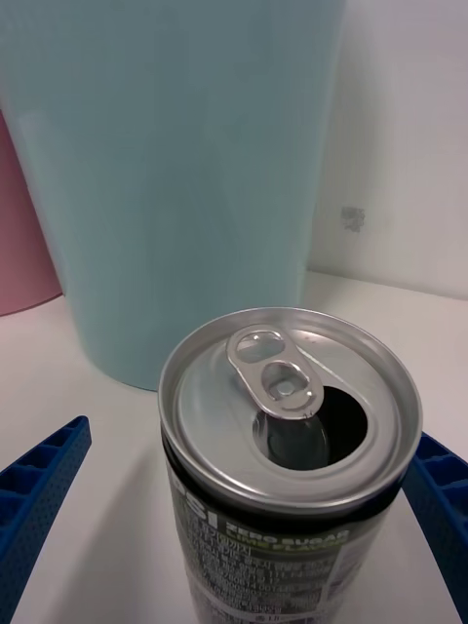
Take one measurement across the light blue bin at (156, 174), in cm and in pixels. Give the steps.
Real span ~ 13.0 cm
Edges: (31, 194), (314, 194)
Apparent span = 314 - 31 = 283 px
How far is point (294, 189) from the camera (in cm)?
16.6
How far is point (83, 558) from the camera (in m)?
0.144
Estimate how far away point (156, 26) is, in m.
0.111
